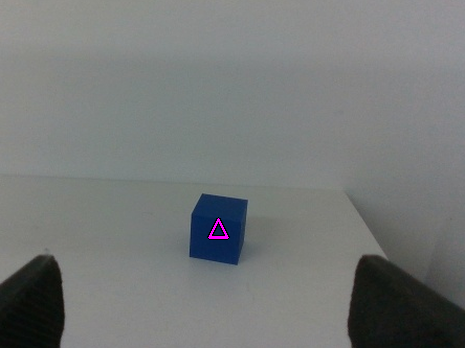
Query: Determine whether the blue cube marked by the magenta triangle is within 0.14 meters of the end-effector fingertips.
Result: No.
